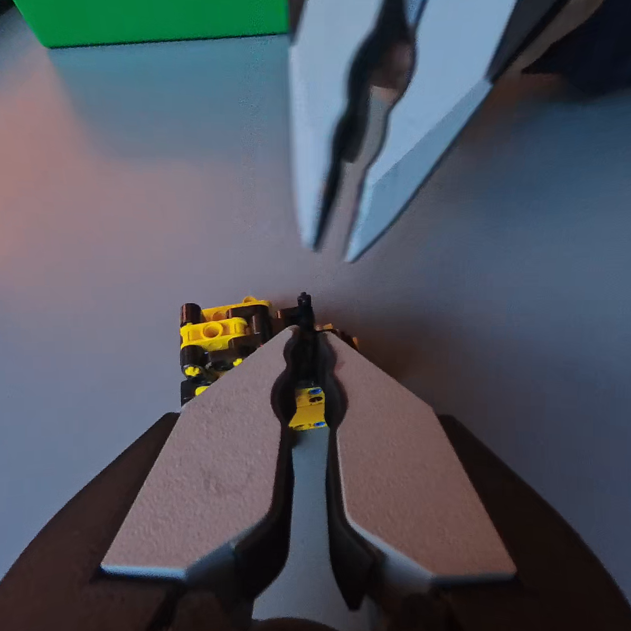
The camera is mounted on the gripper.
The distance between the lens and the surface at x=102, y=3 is 34.8 cm.
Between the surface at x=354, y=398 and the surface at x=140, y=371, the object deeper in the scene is the surface at x=140, y=371.
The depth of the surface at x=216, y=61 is 35.4 cm.
